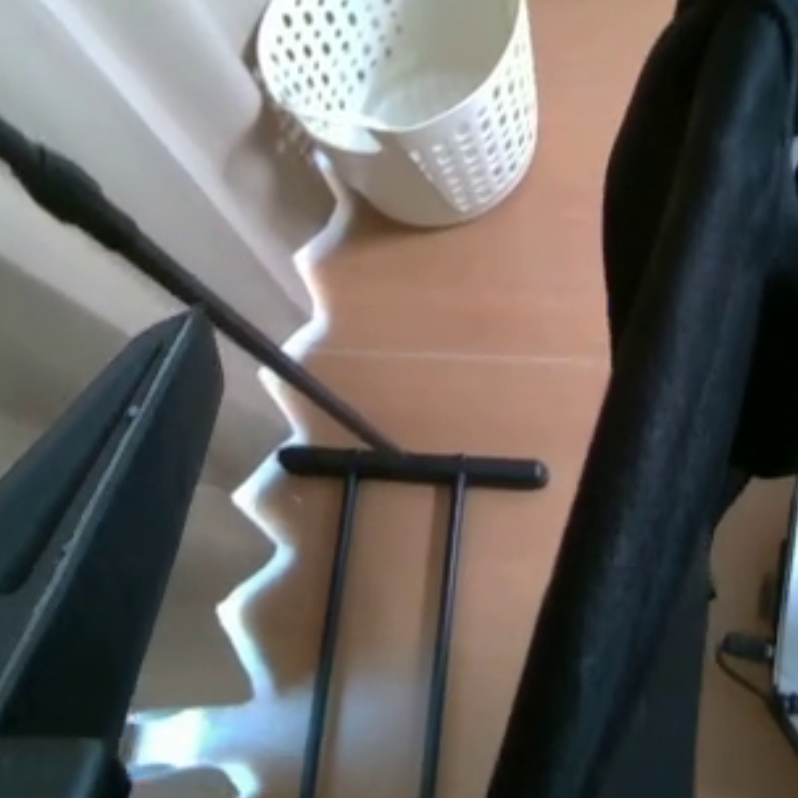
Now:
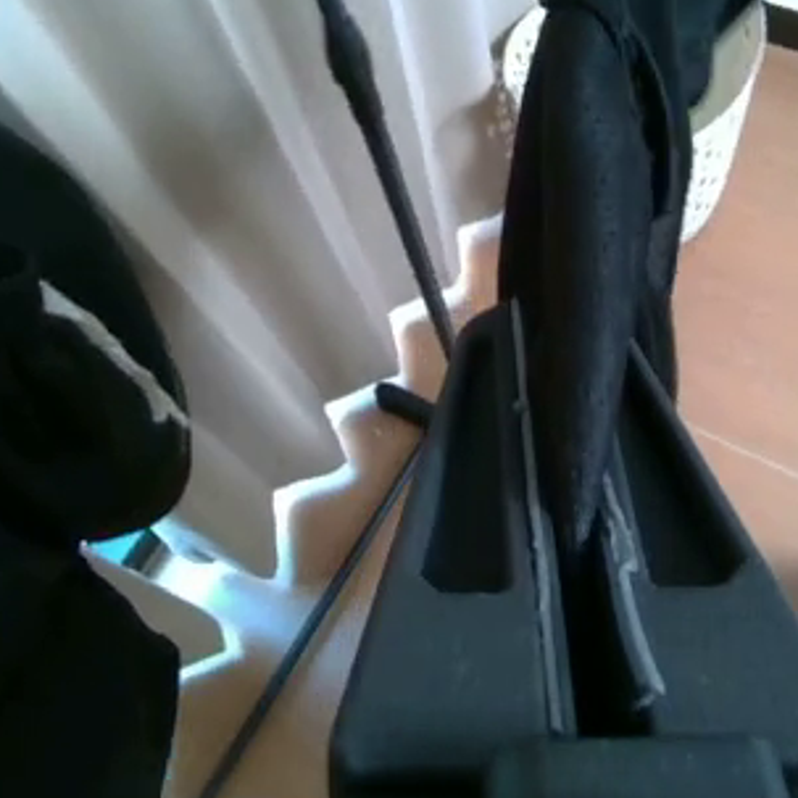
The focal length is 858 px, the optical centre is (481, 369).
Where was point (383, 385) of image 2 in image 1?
[283, 452]
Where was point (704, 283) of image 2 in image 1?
[569, 209]
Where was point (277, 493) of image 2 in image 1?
[220, 609]
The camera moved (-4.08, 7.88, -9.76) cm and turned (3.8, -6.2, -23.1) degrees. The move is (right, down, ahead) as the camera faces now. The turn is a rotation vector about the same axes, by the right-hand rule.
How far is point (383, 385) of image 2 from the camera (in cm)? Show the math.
Same point in image 1: (283, 452)
Lens distortion: small
Without the rotation = (283, 452) rotated by (-3.8, 6.2, 23.1) degrees = (348, 441)
Parallax in y = 441 - 385 = 56 px
Pixels from centre = 441 - 369 = 72 px
Depth = (focal length * move down - pixels from centre * move ahead) / parallax = (858 * 7.88 - 72 * (-9.76)) / 56 = (6761.04 - (-702.72)) / 56 = 7463.76 / 56 = 133.3 cm
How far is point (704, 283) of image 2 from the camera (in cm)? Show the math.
Same point in image 1: (569, 209)
Lens distortion: small
Without the rotation = (569, 209) rotated by (-3.8, 6.2, 23.1) degrees = (706, 329)
Parallax in y = 329 - 283 = 46 px
Pixels from centre = 329 - 369 = -40 px
Depth = (focal length * move down - pixels from centre * move ahead) / parallax = (858 * 7.88 - (-40) * (-9.76)) / 46 = (6761.04 - 390.4) / 46 = 6370.64 / 46 = 138.5 cm
